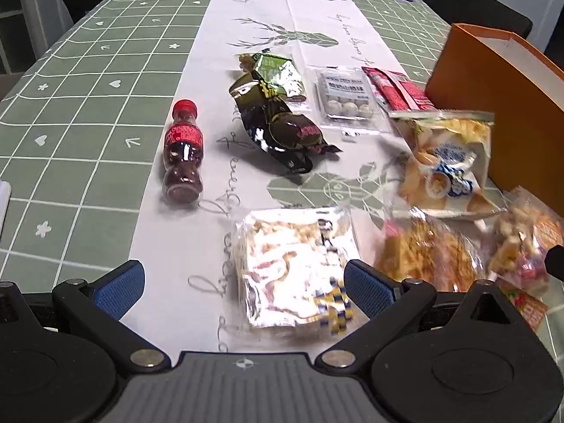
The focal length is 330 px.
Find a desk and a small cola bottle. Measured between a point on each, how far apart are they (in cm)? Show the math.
Desk: at (76, 104), depth ≈ 30.0 cm
Small cola bottle: at (183, 152), depth ≈ 23.0 cm
Difference across the image ≈ 14.5 cm
Depth difference = 30.0 - 23.0 = 7.0 cm
Distance = sqrt(difference across the image^2 + depth difference^2) = sqrt(14.5^2 + 7.0^2) = 16.1 cm
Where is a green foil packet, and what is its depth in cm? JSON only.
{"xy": [277, 68], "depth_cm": 31.3}
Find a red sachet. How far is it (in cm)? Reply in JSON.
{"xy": [397, 88], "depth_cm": 33.0}
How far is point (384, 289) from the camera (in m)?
0.099
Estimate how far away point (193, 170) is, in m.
0.225
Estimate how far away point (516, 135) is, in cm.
23.1
